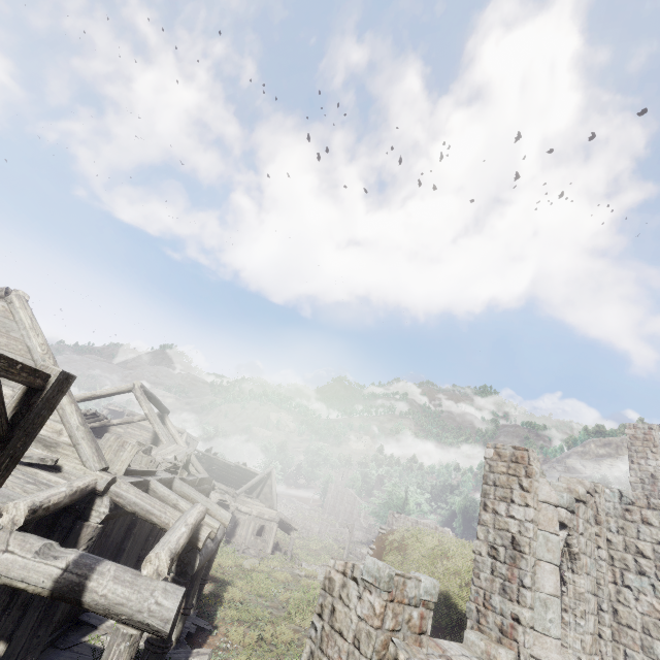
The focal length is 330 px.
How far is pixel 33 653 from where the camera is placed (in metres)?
5.83

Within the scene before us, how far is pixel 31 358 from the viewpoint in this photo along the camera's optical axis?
26.3ft

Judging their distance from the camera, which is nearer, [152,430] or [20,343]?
[20,343]

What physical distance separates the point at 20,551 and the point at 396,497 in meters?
48.7

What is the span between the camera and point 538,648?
6.82m

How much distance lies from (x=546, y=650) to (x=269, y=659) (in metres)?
6.56

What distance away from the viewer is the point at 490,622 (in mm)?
7387

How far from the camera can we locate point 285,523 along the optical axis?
97.9 feet

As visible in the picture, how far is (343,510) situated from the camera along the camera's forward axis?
63062mm

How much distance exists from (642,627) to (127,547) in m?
14.4

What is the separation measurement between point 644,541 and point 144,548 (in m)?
15.6

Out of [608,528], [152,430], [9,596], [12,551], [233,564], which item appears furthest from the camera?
[152,430]

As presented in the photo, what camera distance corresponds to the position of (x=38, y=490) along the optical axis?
19.7ft

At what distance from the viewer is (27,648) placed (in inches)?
227

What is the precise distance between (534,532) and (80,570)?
905 centimetres

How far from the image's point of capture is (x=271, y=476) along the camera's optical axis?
105ft

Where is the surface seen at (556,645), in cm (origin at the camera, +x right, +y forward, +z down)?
(470, 685, 654)

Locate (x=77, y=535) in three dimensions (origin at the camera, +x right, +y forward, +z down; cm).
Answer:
(-506, 662, 413)

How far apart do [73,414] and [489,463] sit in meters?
10.7

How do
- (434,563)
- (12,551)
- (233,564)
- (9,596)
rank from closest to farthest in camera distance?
(12,551), (9,596), (434,563), (233,564)

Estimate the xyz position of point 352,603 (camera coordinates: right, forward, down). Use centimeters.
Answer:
(34, 499, 414)

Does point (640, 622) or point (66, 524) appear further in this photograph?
point (640, 622)
